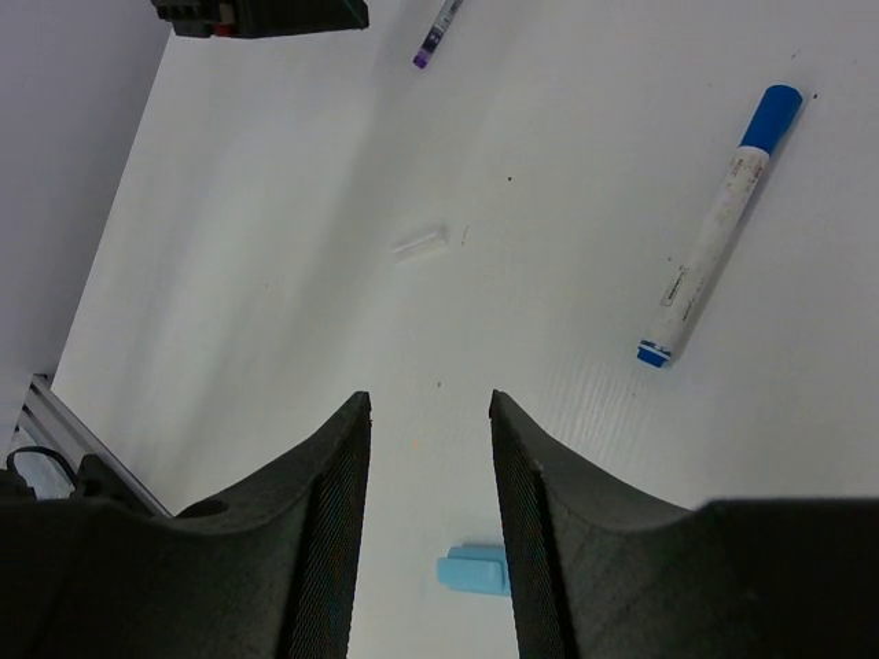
How far are the pincers' tips from the pale light-blue cap? Round it. 18 cm
